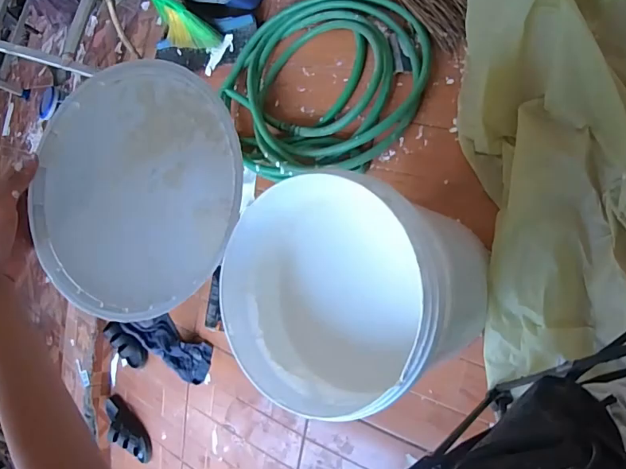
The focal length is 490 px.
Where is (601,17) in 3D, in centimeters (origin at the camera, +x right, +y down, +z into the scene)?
(49.2, -41.6, 70.7)

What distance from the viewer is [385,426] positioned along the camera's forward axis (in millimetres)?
910

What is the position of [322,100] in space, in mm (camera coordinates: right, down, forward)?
(15, -298, 1063)

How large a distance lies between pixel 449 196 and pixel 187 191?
1.634 ft

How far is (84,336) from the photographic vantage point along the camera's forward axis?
4.777 feet

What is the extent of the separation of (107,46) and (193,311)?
1.039 metres

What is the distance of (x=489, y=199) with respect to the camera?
2.720 ft

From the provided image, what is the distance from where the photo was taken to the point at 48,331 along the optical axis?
5.329 ft

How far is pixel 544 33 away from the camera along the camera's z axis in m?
0.695

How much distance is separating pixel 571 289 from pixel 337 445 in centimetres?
58.8

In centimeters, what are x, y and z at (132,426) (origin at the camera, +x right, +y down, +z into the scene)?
(-58.4, 57.0, 136.7)

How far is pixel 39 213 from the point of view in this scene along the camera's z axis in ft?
1.455

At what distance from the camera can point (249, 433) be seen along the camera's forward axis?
1.125 m

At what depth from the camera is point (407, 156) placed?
0.937m

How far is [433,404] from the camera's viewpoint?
85.5 centimetres
